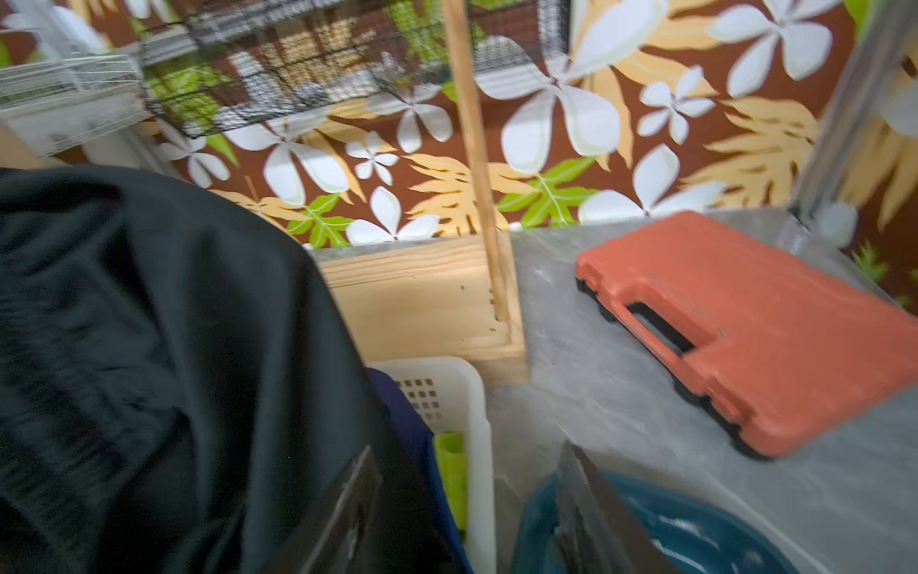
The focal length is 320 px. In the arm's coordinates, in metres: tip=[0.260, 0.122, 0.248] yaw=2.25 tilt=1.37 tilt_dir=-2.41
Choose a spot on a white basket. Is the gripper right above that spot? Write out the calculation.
White basket: at (477, 408)
Where the gripper would land: below the picture
Error right in the picture ≈ -0.019 m
Error up in the picture ≈ 0.103 m
Picture right, in the arm's axes = (cos(yaw), sin(yaw)) = (cos(2.25), sin(2.25)) = (-0.628, 0.778)
Picture up, in the arm's axes = (-sin(yaw), cos(yaw)) = (-0.778, -0.628)
Move = error right × picture right + error up × picture up = -0.019 × (-0.628, 0.778) + 0.103 × (-0.778, -0.628) = (-0.068, -0.079) m
Target = tip + move = (0.260, 0.122) + (-0.068, -0.079) = (0.192, 0.043) m
Distance to move = √((-0.068)² + (-0.079)²) = 0.104 m
Lined up (within 0.02 m)? 0.104 ≥ 0.02, so no
